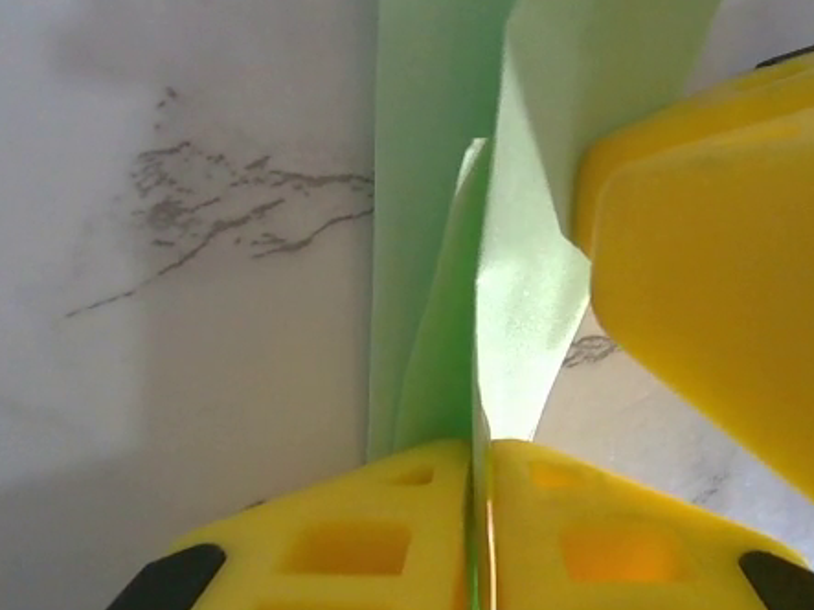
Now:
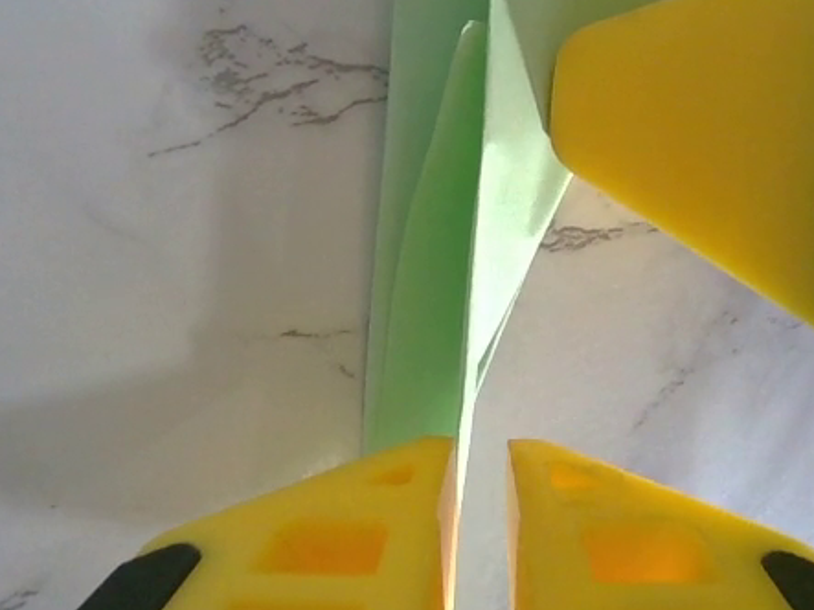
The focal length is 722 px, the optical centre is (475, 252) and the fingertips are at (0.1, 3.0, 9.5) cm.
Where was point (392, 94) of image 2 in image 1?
[379, 211]
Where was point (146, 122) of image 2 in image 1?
[61, 274]
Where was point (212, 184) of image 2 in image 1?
[151, 341]
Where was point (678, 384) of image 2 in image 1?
[711, 493]
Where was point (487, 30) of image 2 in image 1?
[494, 141]
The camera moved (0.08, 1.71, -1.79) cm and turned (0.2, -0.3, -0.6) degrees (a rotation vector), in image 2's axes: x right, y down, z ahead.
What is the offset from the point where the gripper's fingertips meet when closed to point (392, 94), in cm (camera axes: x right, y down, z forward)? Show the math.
Same point in image 1: (379, 211)
Lens distortion: small
With the camera's turn undone = (379, 211) rotated by (-0.2, 0.3, 0.6) degrees = (383, 213)
Parallax in y = 213 - 94 = 119 px
Pixels from centre = 213 - 252 = -39 px
Depth = (focal length * move down - pixels from centre * move ahead) / parallax = (722 * 1.71 - (-39) * (-1.79)) / 119 = (1234.62 - 69.81) / 119 = 1164.81 / 119 = 9.8 cm
Right of the camera = (x - centre x) * depth / focal length = (392 - 475) * 9.8 / 722 = -1.1 cm
Down from the camera = (y - centre y) * depth / focal length = (94 - 252) * 9.8 / 722 = -2.1 cm
Offset = (right, down, depth) - fingertips = (-1.1, -2.1, 9.8) - (0.1, 3.0, 9.5) = (-1.2, -5.1, 0.3) cm
Between the fingers? no
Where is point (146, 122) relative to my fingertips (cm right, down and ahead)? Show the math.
Same point in image 1: (61, 274)
Lens distortion: small
With the camera's turn undone = (61, 274) rotated by (-0.2, 0.3, 0.6) degrees = (66, 272)
Parallax in y = 272 - 122 = 150 px
Pixels from centre = 272 - 252 = 20 px
Depth = (focal length * move down - pixels from centre * move ahead) / parallax = (722 * 1.71 - 20 * (-1.79)) / 150 = (1234.62 - (-35.8)) / 150 = 1270.42 / 150 = 8.5 cm
Right of the camera = (x - centre x) * depth / focal length = (146 - 475) * 8.5 / 722 = -3.9 cm
Down from the camera = (y - centre y) * depth / focal length = (122 - 252) * 8.5 / 722 = -1.5 cm
Offset = (right, down, depth) - fingertips = (-3.9, -1.5, 8.5) - (0.1, 3.0, 9.5) = (-4.0, -4.5, -1.0) cm
Between the fingers? no
